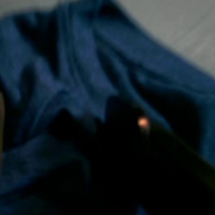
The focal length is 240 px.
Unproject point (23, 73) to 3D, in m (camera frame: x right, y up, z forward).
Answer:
(-0.042, 0.017, 0.113)

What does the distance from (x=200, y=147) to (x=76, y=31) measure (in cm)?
8.7

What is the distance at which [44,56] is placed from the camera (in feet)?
0.40

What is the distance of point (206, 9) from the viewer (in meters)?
0.18

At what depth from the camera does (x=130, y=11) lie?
0.16m

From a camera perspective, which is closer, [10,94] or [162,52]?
[10,94]

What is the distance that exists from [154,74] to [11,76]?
0.249 ft

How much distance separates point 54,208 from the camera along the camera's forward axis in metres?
0.09

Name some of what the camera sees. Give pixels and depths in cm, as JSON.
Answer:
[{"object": "shirt", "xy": [44, 54], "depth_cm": 12.1}]

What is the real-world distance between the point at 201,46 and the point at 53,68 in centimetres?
10.0

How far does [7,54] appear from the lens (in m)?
0.11

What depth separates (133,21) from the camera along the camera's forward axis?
0.16 m

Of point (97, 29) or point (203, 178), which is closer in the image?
point (203, 178)

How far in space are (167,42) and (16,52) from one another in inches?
3.76

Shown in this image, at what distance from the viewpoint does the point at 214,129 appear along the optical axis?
5.29 inches

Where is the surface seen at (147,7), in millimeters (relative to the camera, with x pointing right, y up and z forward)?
(24, 64, 166)

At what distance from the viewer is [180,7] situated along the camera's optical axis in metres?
0.17
